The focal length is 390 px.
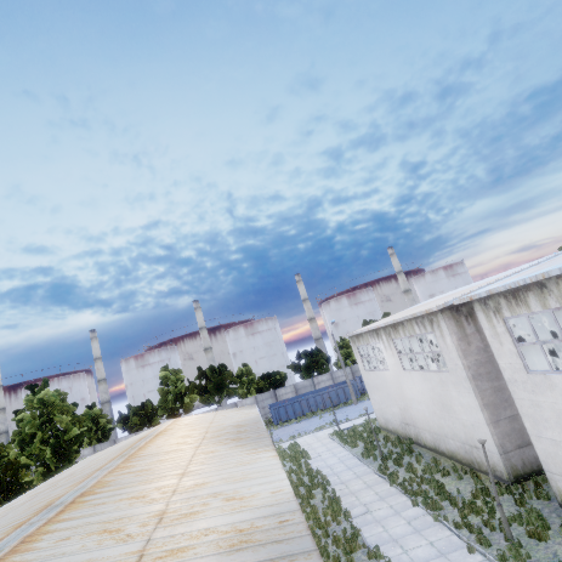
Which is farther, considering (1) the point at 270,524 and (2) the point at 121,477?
(2) the point at 121,477

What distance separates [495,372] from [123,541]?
56.2 feet

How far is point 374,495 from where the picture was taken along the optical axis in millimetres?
20833

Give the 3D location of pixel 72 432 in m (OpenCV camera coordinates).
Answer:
(-16.84, 12.20, 30.66)

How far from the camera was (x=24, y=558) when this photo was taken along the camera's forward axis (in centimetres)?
762

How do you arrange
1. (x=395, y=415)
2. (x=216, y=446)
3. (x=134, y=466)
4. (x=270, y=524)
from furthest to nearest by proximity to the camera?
(x=395, y=415) → (x=216, y=446) → (x=134, y=466) → (x=270, y=524)

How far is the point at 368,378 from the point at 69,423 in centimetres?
2484

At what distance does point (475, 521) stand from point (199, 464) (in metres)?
10.9

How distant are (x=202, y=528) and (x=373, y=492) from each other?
53.0 feet

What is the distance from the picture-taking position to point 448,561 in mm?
13950

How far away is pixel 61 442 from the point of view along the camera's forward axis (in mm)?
28934

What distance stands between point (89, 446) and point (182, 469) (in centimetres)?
5174

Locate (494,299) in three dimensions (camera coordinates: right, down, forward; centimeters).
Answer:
(798, 69, 1528)

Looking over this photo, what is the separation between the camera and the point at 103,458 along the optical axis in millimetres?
20932

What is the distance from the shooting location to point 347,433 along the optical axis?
34.1 metres

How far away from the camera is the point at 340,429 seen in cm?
3566

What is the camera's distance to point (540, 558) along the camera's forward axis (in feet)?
42.2

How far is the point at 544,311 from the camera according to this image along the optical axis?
1326cm

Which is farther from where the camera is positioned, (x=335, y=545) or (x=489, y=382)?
(x=489, y=382)

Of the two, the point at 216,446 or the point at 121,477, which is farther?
the point at 216,446

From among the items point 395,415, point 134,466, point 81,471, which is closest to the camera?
point 134,466

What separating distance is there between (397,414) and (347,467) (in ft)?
17.6

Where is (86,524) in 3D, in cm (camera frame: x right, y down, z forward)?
(-457, 570, 905)
